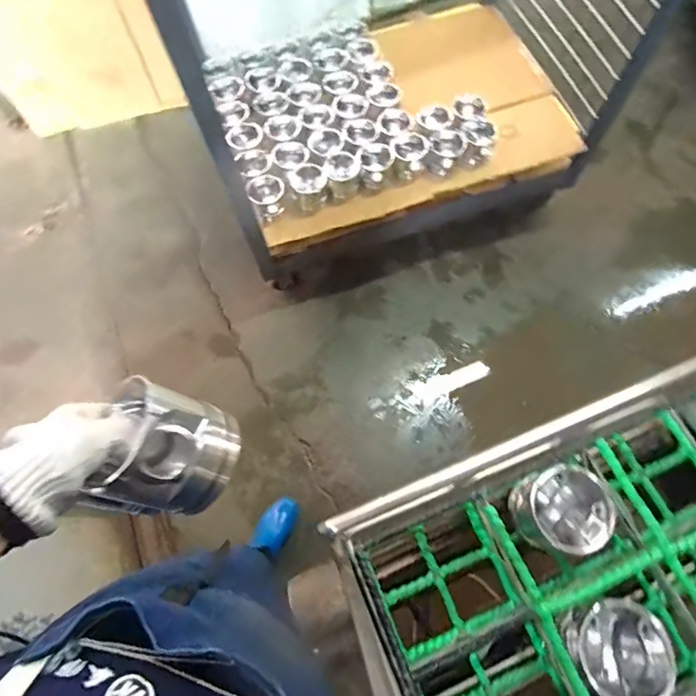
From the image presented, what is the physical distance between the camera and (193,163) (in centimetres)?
165.4

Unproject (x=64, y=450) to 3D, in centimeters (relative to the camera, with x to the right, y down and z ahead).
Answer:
(-21.2, 7.6, 33.8)

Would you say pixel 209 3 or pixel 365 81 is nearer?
pixel 365 81

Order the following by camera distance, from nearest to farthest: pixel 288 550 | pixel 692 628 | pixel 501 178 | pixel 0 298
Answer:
pixel 692 628
pixel 288 550
pixel 501 178
pixel 0 298

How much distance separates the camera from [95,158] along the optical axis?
1708 mm

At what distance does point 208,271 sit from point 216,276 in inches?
2.69

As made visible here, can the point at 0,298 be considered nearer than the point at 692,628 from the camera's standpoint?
No

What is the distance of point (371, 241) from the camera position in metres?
1.385

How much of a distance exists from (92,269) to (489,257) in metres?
1.451

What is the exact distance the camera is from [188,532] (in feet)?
3.989

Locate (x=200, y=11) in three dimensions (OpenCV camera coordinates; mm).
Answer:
(-552, -1255, 1688)

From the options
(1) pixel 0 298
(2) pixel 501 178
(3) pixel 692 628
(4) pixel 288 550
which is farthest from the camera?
(1) pixel 0 298

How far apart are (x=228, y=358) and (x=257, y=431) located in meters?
0.264

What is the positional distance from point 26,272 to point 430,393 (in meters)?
1.531

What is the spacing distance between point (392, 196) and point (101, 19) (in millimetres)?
1300

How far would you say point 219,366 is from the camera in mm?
1420

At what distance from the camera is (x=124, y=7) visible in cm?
161.6

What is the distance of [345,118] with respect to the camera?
4.195 feet

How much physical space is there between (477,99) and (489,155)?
0.600ft

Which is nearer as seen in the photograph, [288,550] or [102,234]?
[288,550]

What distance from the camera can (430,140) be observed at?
4.048 feet

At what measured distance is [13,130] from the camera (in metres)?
1.751

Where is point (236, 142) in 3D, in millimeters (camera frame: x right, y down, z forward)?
(-306, -564, 1240)
